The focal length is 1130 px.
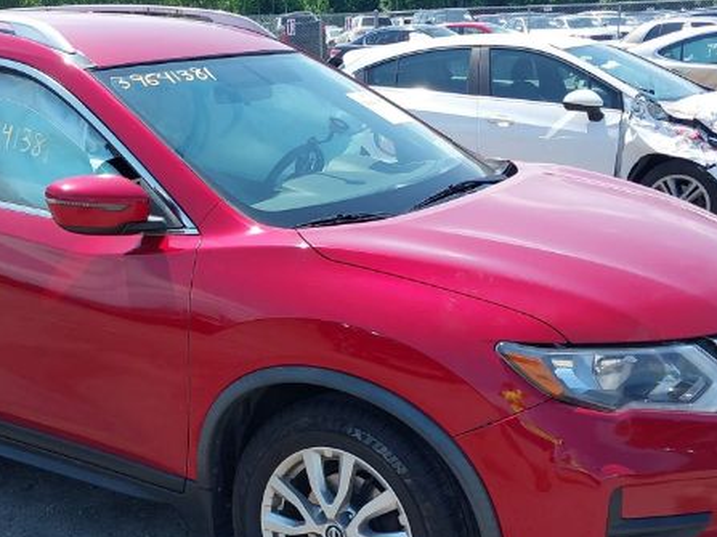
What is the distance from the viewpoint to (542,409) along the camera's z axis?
9.48 ft

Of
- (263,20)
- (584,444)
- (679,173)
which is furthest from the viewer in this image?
(263,20)

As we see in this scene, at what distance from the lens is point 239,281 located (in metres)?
3.28

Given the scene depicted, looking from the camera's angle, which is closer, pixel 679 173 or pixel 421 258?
pixel 421 258

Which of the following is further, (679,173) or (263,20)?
(263,20)

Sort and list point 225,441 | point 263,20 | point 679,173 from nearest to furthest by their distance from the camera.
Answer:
point 225,441 < point 679,173 < point 263,20

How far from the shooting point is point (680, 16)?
25.8 m

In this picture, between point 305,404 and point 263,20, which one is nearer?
point 305,404

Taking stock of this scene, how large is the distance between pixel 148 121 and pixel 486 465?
5.19 feet

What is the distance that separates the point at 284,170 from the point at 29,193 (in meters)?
0.87

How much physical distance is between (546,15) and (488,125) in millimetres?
24220

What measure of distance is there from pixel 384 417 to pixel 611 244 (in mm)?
868

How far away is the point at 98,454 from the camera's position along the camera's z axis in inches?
145

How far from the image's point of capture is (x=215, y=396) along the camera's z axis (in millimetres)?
3349

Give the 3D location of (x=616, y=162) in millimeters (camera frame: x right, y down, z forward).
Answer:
(1972, -804, 9006)

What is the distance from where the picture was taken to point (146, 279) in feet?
11.3

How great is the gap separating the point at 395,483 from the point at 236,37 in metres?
2.17

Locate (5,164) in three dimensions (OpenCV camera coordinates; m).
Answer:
(-1.22, -0.36, 3.87)

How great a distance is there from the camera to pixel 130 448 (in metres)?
3.58

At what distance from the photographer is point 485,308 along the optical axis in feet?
9.83

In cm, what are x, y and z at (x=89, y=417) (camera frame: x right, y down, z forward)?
(-89, 49, 365)

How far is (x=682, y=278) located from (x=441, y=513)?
3.14 feet

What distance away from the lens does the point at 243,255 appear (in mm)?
3313
